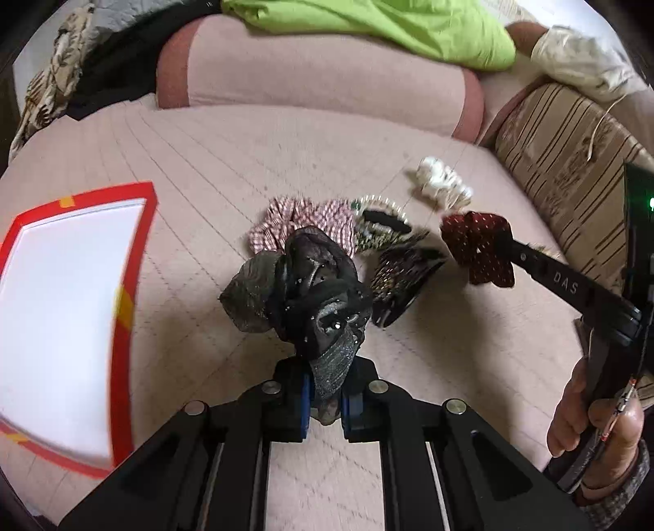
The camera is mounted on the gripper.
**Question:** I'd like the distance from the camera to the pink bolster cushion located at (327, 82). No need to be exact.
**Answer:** 40 cm.

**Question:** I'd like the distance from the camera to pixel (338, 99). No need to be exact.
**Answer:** 43 cm.

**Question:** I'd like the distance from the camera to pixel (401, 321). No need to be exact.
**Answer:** 21 cm.

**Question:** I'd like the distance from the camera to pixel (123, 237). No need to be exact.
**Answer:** 19 cm.

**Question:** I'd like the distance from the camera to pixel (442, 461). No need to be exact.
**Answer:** 5 cm.

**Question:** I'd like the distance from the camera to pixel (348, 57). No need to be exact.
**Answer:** 37 cm.

